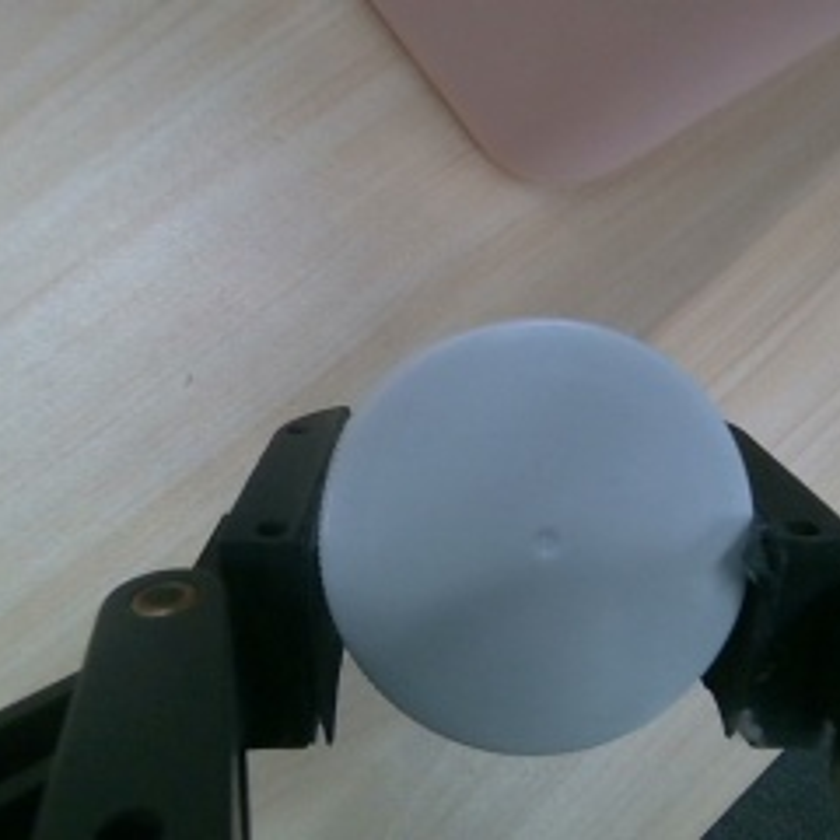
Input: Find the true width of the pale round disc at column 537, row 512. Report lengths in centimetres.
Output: Approximately 4.4cm
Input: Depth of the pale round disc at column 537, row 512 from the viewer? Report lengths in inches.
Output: Approximately 3.0in
